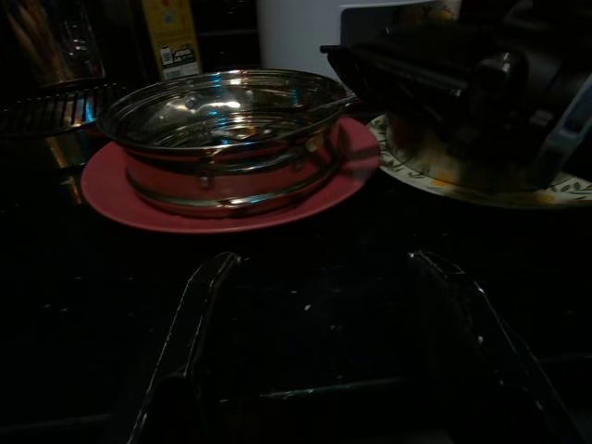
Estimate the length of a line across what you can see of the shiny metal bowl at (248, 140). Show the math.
True span ≈ 12.5 cm
Endpoints: (127, 155), (334, 131)
Span in the image = √((334 − 127)² + (155 − 131)²) = 208 px
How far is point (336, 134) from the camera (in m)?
0.248
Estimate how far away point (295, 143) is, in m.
0.212
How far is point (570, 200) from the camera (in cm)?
23.2
